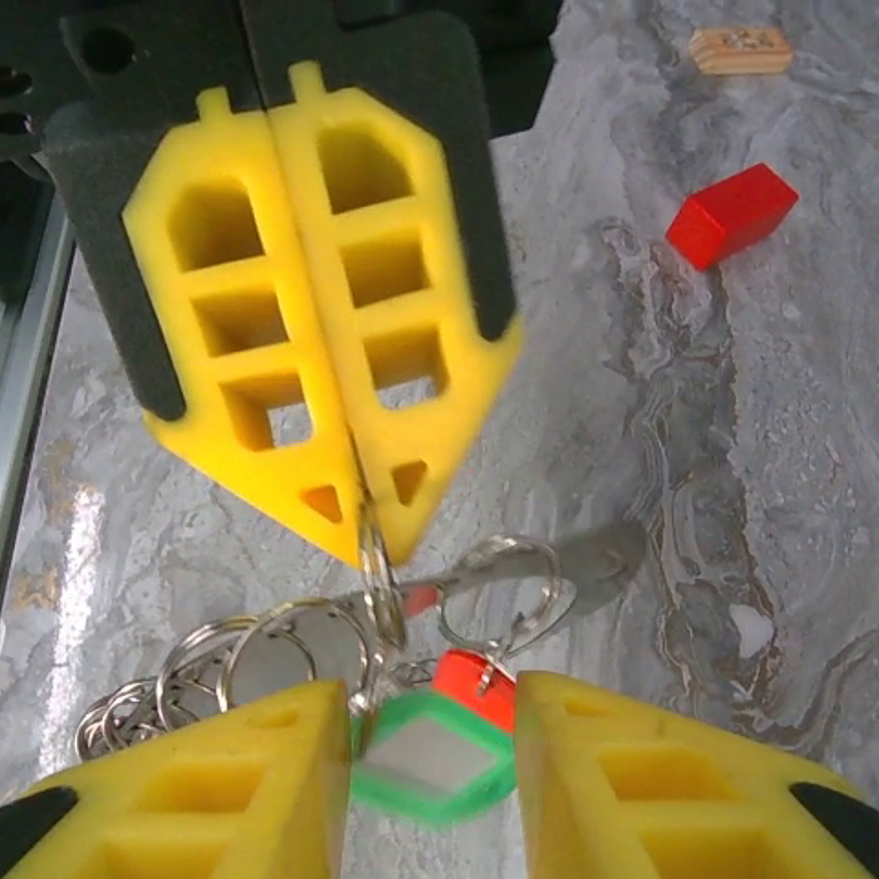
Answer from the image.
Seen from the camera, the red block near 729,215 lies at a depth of fourteen inches.
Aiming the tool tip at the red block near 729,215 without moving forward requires six inches right and one inch up.
